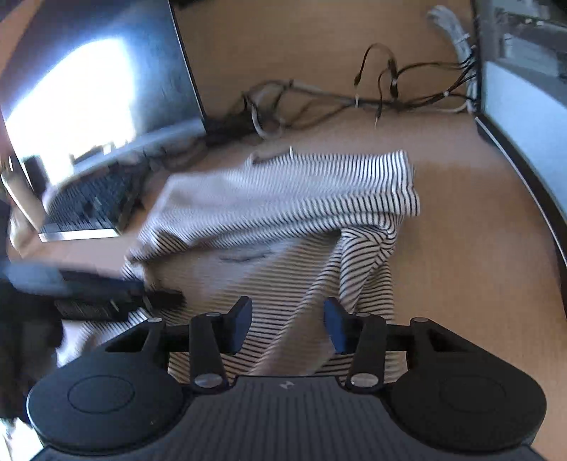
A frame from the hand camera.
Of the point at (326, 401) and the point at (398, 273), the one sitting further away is the point at (398, 273).
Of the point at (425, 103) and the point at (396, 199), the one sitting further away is the point at (425, 103).
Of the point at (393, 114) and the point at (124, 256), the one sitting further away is the point at (393, 114).
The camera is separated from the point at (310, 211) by 18.4cm.
